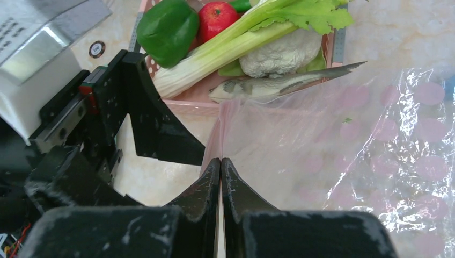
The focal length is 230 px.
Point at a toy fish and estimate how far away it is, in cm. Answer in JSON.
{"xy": [236, 88], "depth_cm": 32.0}
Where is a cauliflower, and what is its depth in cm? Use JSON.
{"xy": [275, 60], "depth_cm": 30.6}
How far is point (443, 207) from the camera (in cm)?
27.0
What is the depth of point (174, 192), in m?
0.367
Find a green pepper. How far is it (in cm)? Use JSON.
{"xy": [168, 26], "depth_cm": 30.8}
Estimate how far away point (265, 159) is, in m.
0.336
